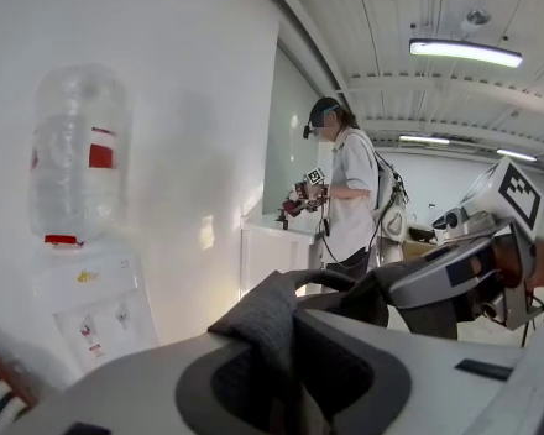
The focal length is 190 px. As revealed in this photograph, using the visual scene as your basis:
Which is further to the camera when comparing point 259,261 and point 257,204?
point 257,204

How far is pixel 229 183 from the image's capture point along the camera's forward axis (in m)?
1.107

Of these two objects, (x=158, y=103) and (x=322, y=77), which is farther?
(x=322, y=77)

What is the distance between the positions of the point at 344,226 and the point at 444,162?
185.57 inches

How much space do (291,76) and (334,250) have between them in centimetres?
193.8

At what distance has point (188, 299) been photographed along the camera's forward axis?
3.078 ft

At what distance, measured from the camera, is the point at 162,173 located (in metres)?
0.754

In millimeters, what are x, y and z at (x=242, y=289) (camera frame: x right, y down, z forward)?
(-211, 522, 1283)

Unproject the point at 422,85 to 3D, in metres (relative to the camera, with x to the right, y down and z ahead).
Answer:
(2.050, -1.838, 1.810)

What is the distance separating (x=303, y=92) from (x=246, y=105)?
4.483 ft

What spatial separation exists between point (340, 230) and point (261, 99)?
1063mm

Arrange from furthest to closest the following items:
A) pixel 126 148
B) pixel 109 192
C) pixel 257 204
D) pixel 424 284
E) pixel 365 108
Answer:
pixel 365 108 → pixel 257 204 → pixel 126 148 → pixel 109 192 → pixel 424 284

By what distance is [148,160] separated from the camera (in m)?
0.690

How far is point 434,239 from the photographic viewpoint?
86.50 inches

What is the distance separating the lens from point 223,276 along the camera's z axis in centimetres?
115.0

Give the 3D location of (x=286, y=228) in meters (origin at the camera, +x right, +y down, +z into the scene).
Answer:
(0.088, 0.064, 1.137)

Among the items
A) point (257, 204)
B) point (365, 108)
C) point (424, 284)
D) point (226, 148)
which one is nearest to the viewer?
point (424, 284)

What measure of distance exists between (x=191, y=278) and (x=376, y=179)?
1.075m

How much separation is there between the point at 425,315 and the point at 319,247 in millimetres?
1097

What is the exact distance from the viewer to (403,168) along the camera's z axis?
12.819 feet

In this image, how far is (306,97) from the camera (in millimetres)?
2114

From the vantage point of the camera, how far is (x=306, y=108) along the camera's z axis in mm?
2144
